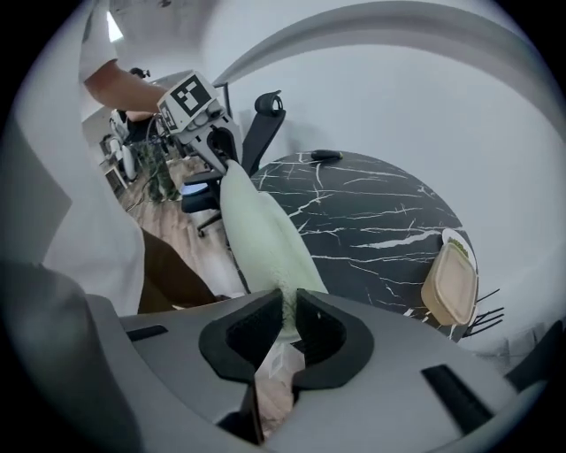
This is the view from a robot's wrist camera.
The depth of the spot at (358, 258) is 22.6 centimeters.
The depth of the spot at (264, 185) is 38.8 centimeters.
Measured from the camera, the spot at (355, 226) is 27.8 centimeters away.
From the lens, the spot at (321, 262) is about 22.5 centimeters away.
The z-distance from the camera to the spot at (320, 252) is 23.7 centimeters.
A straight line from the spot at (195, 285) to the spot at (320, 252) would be 48.6 centimeters long.
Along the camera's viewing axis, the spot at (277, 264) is 11.8 centimeters out.
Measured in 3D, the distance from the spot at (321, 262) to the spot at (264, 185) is 27.8 centimeters.
